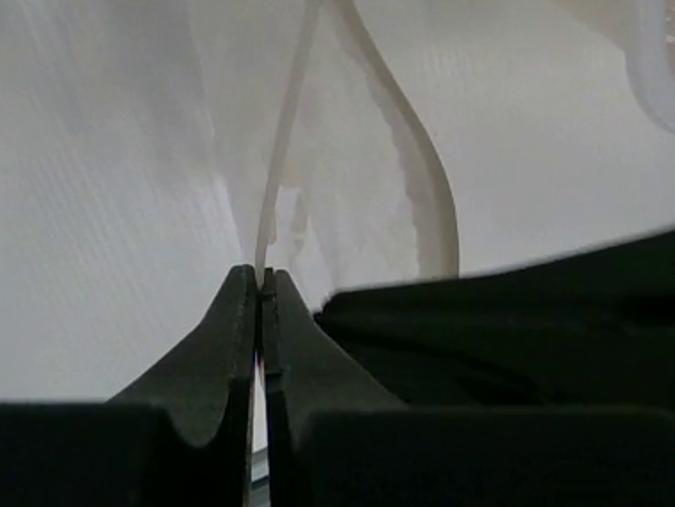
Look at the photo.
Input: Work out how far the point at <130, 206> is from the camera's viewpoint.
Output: 27.4 cm.
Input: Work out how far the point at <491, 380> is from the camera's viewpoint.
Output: 11.7 cm.
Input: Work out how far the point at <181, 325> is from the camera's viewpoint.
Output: 30.6 cm.
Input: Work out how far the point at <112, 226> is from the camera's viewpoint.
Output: 27.4 cm.
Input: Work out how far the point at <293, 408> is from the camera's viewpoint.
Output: 7.7 cm.
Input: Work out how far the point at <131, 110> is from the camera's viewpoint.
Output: 25.9 cm.
